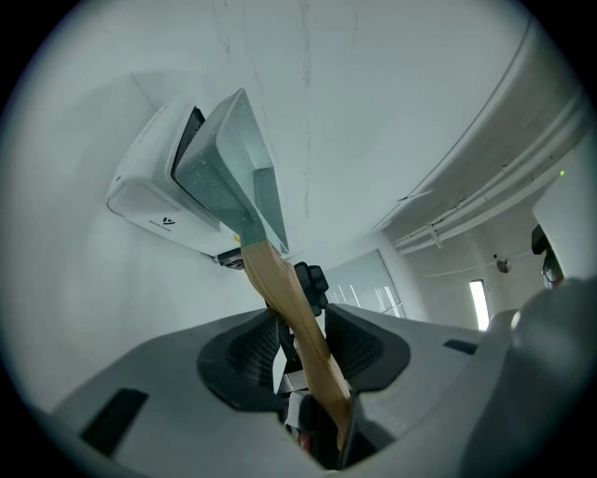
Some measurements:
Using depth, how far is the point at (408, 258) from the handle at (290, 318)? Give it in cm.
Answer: 305.5
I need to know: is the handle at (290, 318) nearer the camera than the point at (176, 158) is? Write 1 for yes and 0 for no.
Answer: 1
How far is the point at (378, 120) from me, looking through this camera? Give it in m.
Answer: 0.355
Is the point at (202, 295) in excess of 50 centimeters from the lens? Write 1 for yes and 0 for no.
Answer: 0
